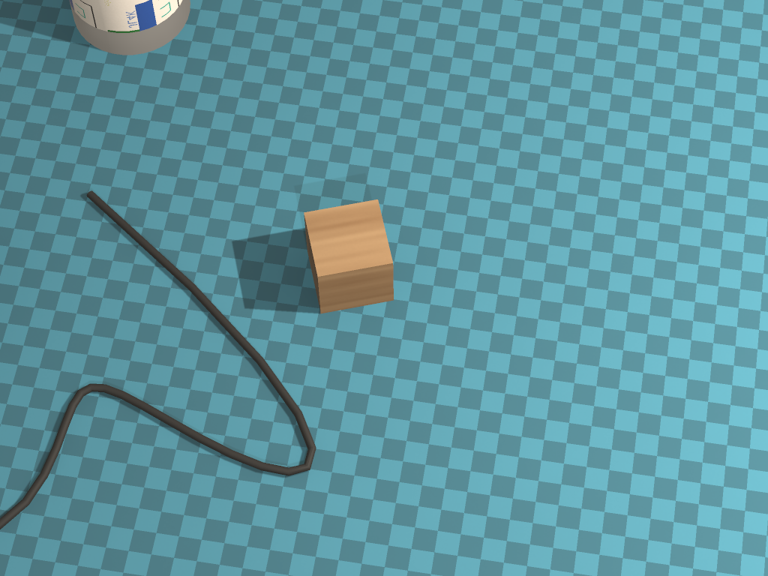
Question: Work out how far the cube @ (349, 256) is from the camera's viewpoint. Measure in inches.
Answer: 28.0

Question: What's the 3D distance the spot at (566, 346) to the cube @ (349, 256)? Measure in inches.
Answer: 3.5

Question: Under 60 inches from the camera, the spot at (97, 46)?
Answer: Yes

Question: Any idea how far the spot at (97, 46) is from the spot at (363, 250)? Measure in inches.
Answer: 6.4

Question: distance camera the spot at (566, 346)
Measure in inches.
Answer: 28.5

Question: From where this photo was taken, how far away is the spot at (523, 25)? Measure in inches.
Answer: 31.4

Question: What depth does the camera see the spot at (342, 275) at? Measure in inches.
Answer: 28.0

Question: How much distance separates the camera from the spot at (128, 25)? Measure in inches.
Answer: 30.5

